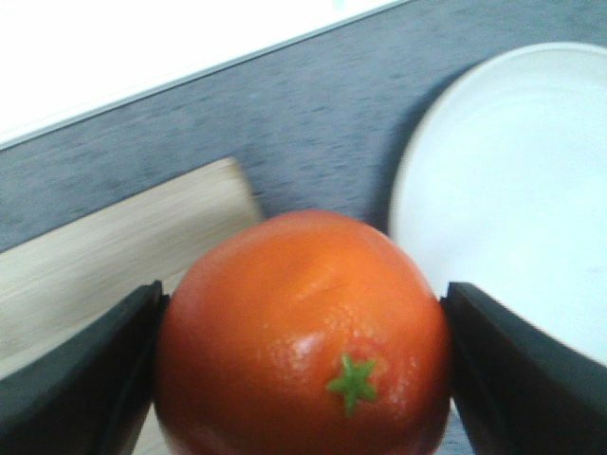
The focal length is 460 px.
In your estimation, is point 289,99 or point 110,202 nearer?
point 110,202

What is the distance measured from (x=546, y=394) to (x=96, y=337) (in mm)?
75

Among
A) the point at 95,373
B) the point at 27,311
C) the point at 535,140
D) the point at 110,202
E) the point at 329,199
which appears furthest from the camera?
the point at 535,140

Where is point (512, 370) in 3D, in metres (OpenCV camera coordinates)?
(0.036, 0.028, 0.081)

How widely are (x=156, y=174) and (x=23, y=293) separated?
0.220 ft

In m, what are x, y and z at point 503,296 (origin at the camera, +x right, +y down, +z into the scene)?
(0.096, 0.043, 0.226)

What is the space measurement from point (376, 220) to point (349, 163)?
30 millimetres

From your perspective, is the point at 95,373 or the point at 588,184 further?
the point at 588,184

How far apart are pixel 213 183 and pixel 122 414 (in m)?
0.12

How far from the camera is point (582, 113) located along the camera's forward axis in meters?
0.25

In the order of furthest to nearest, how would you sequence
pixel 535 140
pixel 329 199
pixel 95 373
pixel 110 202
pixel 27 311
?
1. pixel 535 140
2. pixel 329 199
3. pixel 110 202
4. pixel 27 311
5. pixel 95 373

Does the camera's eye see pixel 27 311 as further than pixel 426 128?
No

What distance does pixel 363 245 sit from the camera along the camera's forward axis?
100 millimetres

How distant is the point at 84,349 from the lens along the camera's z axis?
0.08m

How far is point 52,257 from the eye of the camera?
0.565 ft

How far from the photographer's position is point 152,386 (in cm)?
10.0

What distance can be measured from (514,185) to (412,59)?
0.08m

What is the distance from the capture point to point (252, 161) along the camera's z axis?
0.701ft

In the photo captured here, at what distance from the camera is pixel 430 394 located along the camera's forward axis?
8.9cm

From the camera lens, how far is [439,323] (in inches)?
3.94

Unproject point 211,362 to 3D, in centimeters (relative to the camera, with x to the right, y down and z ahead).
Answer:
(-1.7, 2.8, 8.5)

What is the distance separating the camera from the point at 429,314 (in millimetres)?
98

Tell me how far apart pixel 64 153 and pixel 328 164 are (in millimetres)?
115
